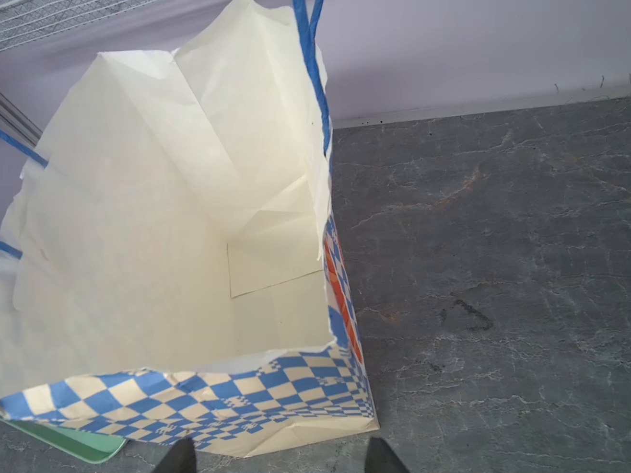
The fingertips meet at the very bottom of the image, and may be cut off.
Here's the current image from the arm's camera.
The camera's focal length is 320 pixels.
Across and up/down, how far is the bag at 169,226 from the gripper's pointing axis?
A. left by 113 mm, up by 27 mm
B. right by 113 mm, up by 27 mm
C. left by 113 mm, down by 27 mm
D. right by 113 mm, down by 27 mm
C

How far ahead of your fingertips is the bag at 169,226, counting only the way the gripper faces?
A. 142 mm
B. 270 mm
B

